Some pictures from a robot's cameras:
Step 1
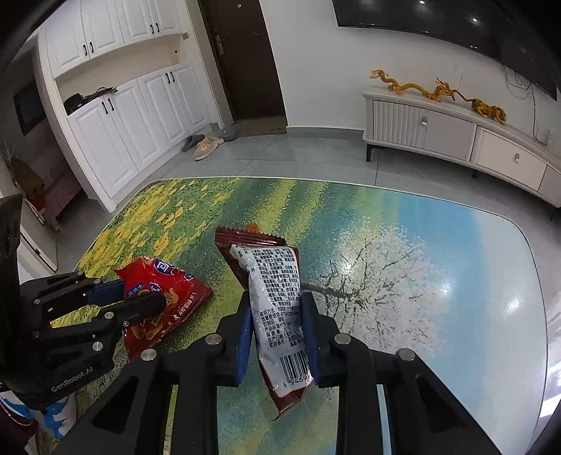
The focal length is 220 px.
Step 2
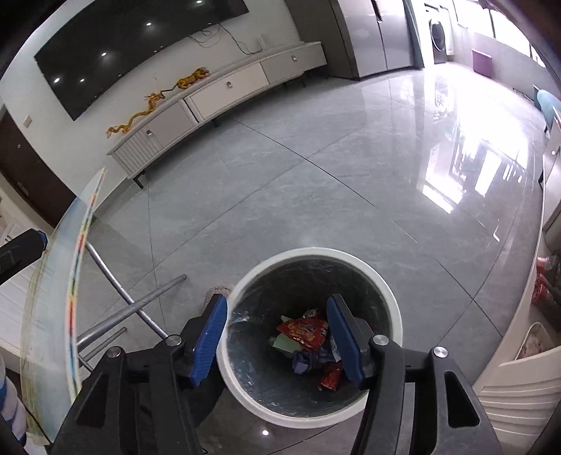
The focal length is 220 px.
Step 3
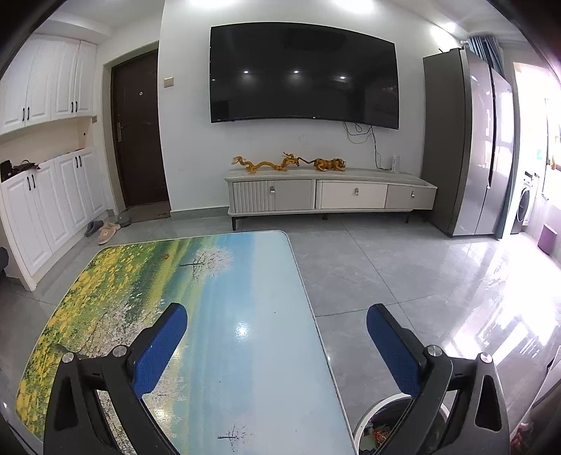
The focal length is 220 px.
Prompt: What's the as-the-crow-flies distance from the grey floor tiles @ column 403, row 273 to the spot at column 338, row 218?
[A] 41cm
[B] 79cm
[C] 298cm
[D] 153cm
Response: B

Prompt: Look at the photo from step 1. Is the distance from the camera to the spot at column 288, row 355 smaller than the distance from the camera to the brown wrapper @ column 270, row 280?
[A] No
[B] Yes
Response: B

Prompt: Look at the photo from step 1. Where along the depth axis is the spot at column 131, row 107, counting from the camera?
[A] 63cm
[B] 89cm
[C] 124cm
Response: C

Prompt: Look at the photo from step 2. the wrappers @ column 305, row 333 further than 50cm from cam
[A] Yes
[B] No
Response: B

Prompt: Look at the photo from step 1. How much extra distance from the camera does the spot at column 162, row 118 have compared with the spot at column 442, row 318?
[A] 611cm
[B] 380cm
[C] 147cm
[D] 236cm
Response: C

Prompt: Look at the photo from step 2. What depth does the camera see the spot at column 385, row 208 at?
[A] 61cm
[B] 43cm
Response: A

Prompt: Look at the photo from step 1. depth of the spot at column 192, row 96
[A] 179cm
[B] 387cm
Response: A

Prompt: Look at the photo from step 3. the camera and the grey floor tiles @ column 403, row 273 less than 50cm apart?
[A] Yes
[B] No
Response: B

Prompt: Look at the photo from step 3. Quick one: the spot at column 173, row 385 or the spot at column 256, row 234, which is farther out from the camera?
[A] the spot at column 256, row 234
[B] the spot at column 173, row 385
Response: A

